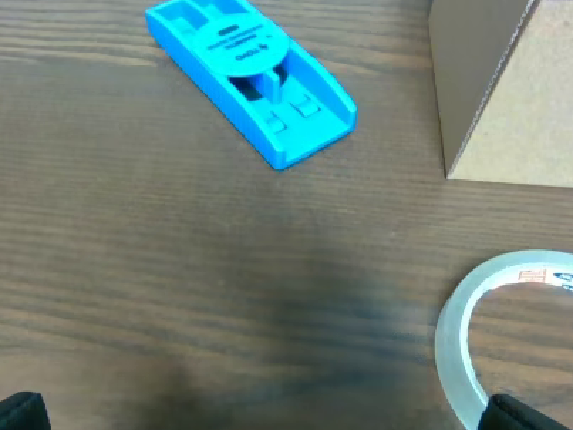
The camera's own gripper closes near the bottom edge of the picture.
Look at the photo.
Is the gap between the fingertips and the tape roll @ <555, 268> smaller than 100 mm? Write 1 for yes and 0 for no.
0
